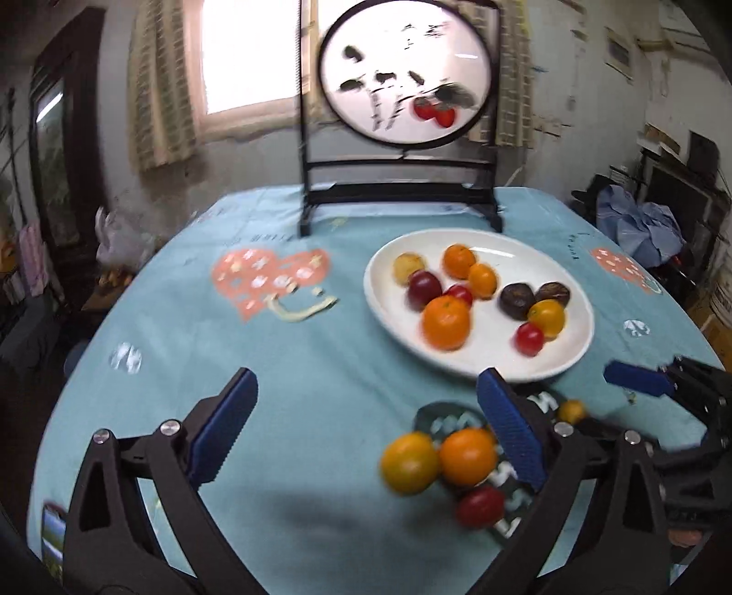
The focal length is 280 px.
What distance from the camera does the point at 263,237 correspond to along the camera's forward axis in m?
0.422

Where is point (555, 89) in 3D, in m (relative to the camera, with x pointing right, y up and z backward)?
(0.855, 0.907, -0.797)

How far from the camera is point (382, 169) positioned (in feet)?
3.410

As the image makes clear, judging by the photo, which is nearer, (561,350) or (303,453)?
(303,453)

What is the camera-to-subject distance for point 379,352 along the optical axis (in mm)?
245

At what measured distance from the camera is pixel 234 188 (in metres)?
1.026

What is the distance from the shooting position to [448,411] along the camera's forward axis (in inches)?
7.69

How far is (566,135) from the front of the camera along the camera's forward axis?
93.0 cm

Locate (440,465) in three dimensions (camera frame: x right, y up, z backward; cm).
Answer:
(4.5, -10.6, -14.3)

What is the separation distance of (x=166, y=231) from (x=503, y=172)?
1.553 m

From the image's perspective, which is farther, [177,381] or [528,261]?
[528,261]

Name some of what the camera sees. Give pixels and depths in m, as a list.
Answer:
- white plate (581, 348): 0.194 m
- red tomato (481, 506): 0.117 m
- blue-clothed round table (206, 348): 0.238 m
- black stand (403, 192): 0.484 m
- yellow fruit (410, 462): 0.138 m

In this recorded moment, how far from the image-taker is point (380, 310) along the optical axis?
0.245 metres

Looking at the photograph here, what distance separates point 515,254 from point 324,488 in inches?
14.04

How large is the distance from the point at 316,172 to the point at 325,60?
27.11 inches

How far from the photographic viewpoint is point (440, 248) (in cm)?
37.0

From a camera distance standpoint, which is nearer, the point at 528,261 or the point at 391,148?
the point at 528,261

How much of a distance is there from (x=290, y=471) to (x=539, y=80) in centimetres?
145.8
